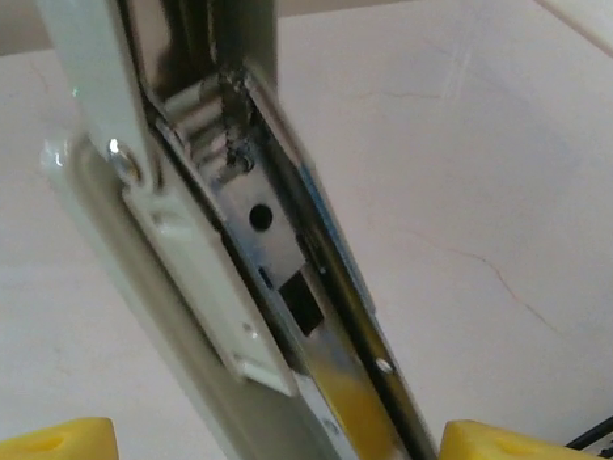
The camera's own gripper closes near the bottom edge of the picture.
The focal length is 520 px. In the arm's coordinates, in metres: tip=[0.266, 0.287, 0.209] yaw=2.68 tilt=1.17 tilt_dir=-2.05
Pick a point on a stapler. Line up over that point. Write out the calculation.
Stapler: pixel (274, 273)
Where the gripper would land: (278, 443)
Gap right in the image: about -0.002 m
Gap up in the image: about 0.010 m
Image right, in the arm's axes = (cos(yaw), sin(yaw)) = (cos(2.68), sin(2.68)) = (-0.895, 0.445)
Image up, in the arm's axes = (-sin(yaw), cos(yaw)) = (-0.445, -0.895)
Move = gap right * image right + gap up * image up = -0.002 * (-0.895, 0.445) + 0.010 * (-0.445, -0.895) = (-0.003, -0.010) m
New position = tip + move = (0.266, 0.287) + (-0.003, -0.010) = (0.263, 0.277) m
Distance to move = sqrt((-0.003)^2 + (-0.010)^2) = 0.010 m
Lined up already (within 0.02 m)? 0.010 < 0.02, so yes
